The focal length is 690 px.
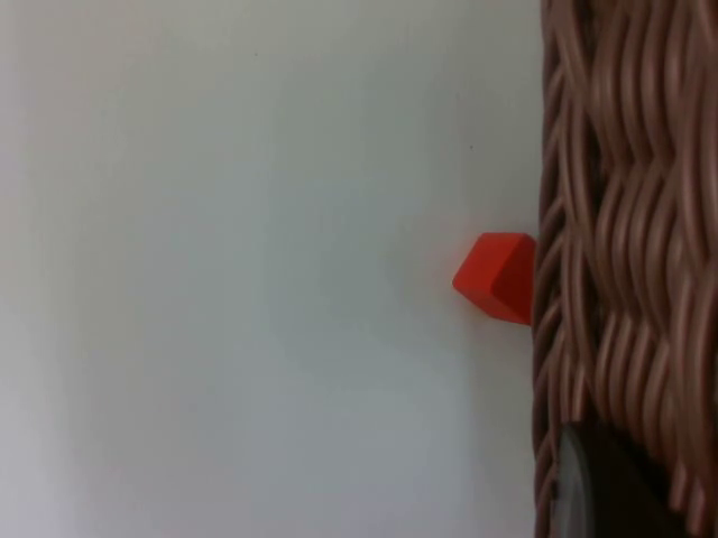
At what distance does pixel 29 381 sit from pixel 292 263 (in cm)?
10.6

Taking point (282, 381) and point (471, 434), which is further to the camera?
point (471, 434)

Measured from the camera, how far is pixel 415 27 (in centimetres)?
30.3

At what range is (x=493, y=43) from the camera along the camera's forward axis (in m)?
0.320

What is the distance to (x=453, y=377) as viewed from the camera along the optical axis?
0.319 metres

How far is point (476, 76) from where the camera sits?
0.317m

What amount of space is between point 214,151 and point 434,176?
9.9 centimetres

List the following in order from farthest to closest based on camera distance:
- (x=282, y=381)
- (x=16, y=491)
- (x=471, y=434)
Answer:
(x=471, y=434) → (x=282, y=381) → (x=16, y=491)

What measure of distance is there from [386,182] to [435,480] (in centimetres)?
13.8

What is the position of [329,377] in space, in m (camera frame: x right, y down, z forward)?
(-0.014, 0.041, 0.294)

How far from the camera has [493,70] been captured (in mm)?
321

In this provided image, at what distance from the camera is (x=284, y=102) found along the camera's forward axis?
28.1 centimetres

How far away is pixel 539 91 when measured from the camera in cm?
33.2

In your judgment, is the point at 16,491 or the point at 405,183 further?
the point at 405,183

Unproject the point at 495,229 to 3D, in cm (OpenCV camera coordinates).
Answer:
(6.2, -2.5, 32.5)

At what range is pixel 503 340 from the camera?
33.0cm

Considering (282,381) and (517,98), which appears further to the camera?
(517,98)

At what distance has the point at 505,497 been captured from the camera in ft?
1.093

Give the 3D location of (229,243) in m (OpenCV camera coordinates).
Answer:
(-0.053, -0.015, 0.274)

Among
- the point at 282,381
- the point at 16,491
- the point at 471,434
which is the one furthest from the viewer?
the point at 471,434

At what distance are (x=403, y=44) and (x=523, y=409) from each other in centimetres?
18.0

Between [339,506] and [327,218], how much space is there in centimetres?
12.4

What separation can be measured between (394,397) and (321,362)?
39mm
